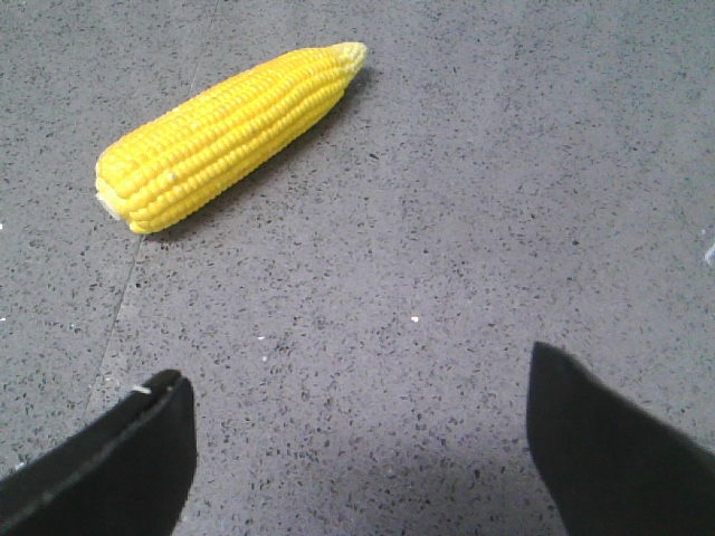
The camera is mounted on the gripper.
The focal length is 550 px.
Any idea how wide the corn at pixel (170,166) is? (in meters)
~0.047 m

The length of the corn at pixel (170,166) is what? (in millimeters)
~178 mm

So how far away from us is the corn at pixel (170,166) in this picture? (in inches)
~10.7 in

